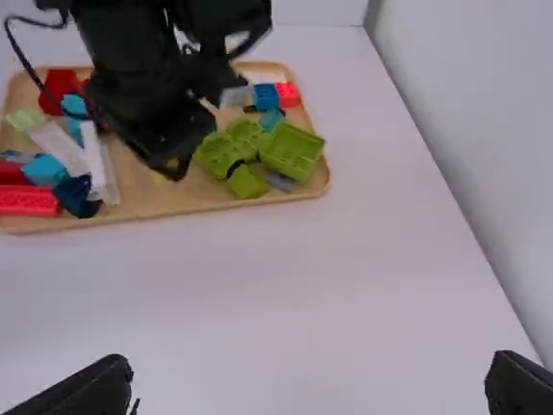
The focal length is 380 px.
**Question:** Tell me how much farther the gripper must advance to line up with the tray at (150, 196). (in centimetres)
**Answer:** Still 33.7 centimetres.

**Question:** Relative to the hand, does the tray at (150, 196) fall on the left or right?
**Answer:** I'd say left.

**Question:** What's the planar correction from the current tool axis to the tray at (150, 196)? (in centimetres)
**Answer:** Move 18.4 centimetres left and 7.6 centimetres down.

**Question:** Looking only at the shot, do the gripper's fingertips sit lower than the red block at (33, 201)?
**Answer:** Yes.

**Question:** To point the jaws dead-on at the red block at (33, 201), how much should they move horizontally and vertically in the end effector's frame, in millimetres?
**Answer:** You'd move 288 millimetres left and 65 millimetres down.

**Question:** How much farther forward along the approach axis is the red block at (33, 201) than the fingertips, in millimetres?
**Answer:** About 292 millimetres, forward only.

